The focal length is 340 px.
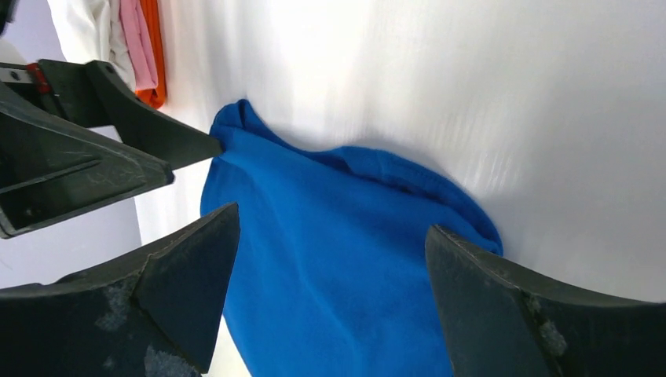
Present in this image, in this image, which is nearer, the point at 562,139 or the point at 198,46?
the point at 562,139

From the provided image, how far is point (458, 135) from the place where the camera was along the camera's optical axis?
0.15 metres

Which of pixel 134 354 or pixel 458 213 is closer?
pixel 134 354

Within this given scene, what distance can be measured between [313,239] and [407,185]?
0.07 m

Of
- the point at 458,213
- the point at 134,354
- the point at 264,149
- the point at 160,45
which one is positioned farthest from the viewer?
the point at 160,45

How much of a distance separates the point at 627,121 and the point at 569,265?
0.182 ft

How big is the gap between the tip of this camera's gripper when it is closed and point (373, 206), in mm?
44

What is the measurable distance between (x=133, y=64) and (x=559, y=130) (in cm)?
40.3

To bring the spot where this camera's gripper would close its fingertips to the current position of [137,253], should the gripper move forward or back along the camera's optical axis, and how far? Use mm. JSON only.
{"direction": "back", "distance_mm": 48}

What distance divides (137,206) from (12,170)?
1.815 feet

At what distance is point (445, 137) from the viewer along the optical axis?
6.13 inches

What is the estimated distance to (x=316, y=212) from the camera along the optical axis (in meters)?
0.21

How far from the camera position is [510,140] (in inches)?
5.33

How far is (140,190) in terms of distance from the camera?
0.19 metres

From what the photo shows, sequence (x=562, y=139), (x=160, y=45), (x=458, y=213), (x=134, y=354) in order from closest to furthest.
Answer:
(x=134, y=354) < (x=562, y=139) < (x=458, y=213) < (x=160, y=45)

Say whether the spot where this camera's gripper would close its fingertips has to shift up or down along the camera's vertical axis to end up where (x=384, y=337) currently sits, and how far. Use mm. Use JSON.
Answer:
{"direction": "down", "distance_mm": 64}

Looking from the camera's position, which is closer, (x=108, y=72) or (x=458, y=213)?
(x=458, y=213)

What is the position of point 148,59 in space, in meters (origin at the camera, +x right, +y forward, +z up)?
(-0.208, 0.374, 0.145)

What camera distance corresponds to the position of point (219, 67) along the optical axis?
298mm

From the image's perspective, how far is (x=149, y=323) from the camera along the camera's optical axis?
80 mm

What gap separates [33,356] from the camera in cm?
5.4

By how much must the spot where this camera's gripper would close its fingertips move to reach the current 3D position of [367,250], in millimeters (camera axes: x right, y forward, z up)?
(21, 39, -17)

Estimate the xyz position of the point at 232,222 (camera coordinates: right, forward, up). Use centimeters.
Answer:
(-4.4, 14.4, -1.4)

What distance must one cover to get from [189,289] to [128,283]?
2.8 cm

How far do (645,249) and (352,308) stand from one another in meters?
0.14

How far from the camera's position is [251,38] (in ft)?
0.83

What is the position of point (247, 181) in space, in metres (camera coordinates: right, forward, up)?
(-0.070, 0.270, 0.006)
